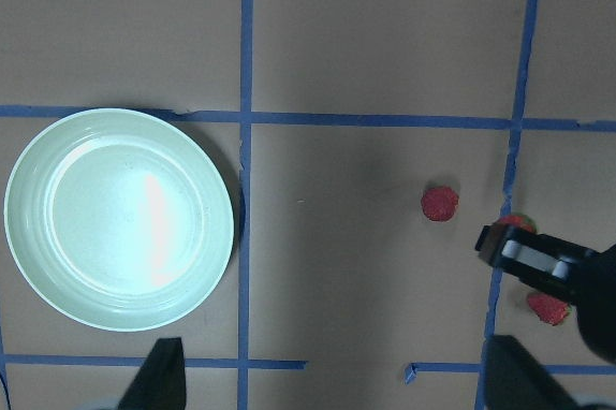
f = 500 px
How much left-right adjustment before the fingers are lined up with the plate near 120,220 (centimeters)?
Should be 17.6 cm to the left.
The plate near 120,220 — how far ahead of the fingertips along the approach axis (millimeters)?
Roughly 289 mm.
